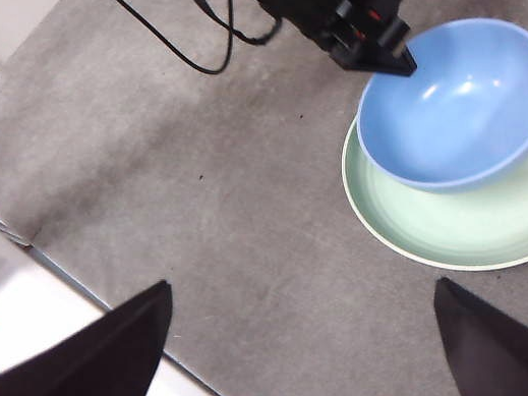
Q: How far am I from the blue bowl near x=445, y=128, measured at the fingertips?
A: ~29.5cm
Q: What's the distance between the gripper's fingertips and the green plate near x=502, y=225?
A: ~26.4cm
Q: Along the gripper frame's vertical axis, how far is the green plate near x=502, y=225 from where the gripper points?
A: 8.0cm down
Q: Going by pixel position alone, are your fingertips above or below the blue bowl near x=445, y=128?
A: below
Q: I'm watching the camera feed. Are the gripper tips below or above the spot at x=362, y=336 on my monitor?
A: above
